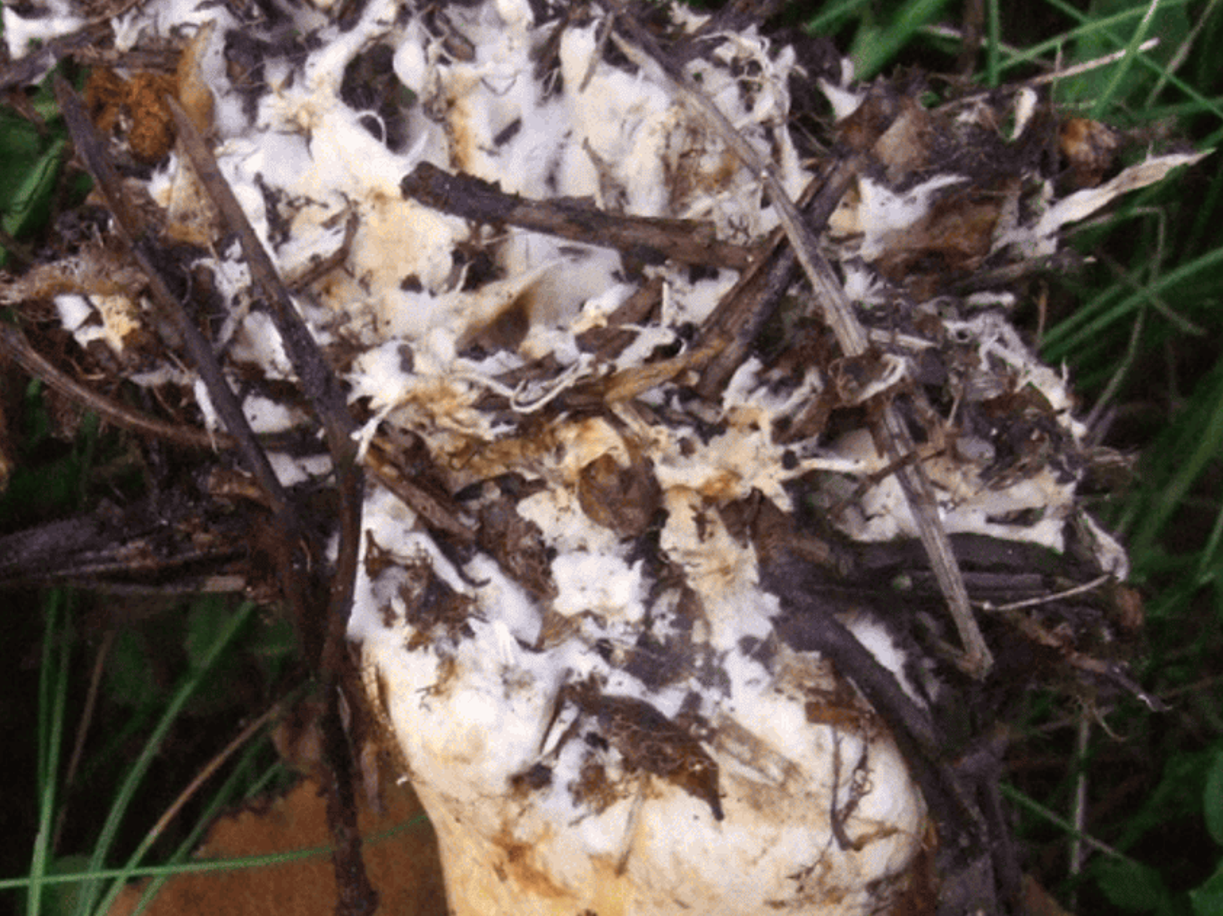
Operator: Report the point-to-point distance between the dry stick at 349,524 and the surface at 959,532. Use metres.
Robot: 0.064 m
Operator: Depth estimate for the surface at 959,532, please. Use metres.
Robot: 0.252 m
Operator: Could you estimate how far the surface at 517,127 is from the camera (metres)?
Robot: 0.243 m
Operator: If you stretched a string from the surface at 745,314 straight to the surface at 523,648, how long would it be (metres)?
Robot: 0.041 m
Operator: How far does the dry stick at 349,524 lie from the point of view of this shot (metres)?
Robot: 0.252 m
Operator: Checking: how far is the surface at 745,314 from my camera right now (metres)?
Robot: 0.237 m
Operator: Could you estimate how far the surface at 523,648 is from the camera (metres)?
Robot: 0.254 m
